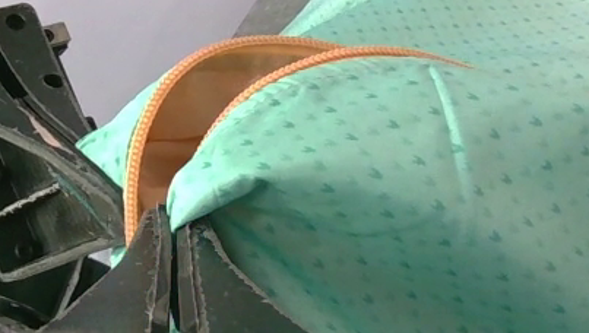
What's the z-distance of the spot at pixel 328,63 from the camera?
The camera is 16.1 cm from the spot at pixel 328,63.
Does the camera see the spot at pixel 398,16 at a greater distance than the spot at pixel 345,133? Write 1 for yes and 0 for no.
1
How much farther into the scene does the spot at pixel 162,13 lie than the spot at pixel 385,162?
Around 57.4 cm, I think.
Camera-to-spot at pixel 383,238 range?
It's 14.7 cm away.
distance camera the spot at pixel 181,190
I'd say 13.3 cm.
